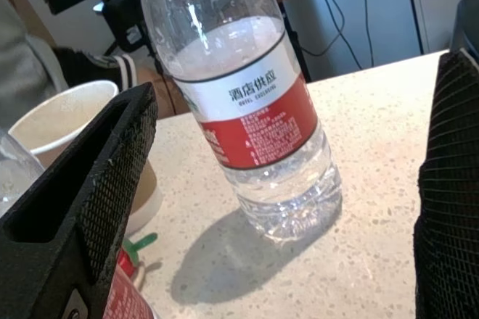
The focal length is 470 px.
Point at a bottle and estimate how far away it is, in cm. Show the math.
Pixel: (235, 59)
Opposite edges: (168, 73), (283, 25)
Size in pixels = sqrt((283 - 168)**2 + (73 - 25)**2) = 125 px
Physical size ~ 6.1 cm
Depth = focal length * physical size / size in pixels = 470 * 6.1 / 125 = 22.9 cm
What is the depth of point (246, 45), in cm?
22.1
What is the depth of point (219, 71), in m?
0.221
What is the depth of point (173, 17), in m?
0.212
